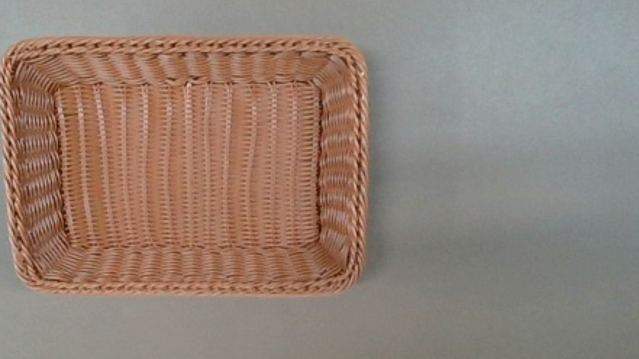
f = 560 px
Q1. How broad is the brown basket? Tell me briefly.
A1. Approximately 9.5 inches.

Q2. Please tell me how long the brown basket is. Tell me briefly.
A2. 13.5 inches, roughly.

